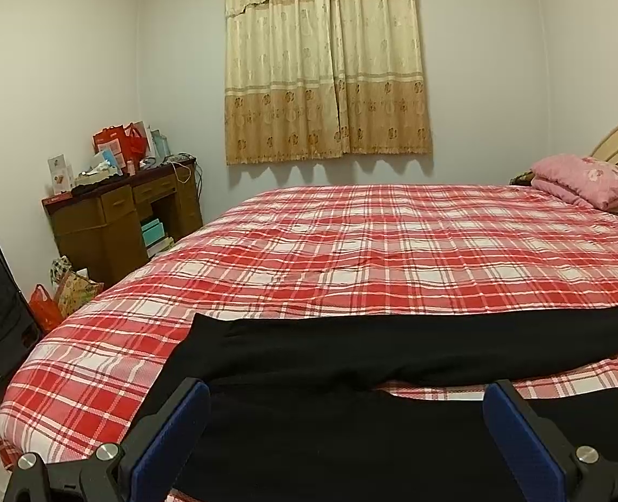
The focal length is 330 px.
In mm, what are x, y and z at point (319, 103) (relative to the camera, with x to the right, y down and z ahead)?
(53, -1085, 2273)

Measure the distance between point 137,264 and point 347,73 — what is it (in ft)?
6.371

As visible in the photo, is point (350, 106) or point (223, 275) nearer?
point (223, 275)

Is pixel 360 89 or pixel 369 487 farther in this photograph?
pixel 360 89

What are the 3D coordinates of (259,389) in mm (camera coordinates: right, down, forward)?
(-56, 149, 339)

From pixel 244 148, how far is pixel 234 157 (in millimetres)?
109

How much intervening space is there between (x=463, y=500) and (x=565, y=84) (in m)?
2.596

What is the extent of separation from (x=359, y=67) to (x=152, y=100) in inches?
71.43

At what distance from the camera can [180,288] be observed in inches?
24.31

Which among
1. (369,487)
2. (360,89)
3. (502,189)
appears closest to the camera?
(369,487)

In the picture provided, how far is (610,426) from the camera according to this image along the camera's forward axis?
0.196m

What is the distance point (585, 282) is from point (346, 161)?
2117mm

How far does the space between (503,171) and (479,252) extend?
1.946 metres

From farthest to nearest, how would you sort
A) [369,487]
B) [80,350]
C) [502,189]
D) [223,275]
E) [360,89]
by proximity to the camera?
[360,89]
[502,189]
[223,275]
[80,350]
[369,487]

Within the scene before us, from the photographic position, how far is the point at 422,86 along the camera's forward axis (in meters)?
2.091

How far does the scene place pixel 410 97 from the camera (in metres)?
2.141

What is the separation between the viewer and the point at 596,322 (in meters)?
0.372

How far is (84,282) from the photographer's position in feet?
5.504

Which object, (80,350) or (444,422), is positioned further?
(80,350)

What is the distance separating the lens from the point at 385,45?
2032 millimetres

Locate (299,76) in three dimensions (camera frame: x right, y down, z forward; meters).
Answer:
(-0.097, -1.303, 2.237)

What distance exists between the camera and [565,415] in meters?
0.240

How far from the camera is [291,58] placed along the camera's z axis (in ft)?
7.227
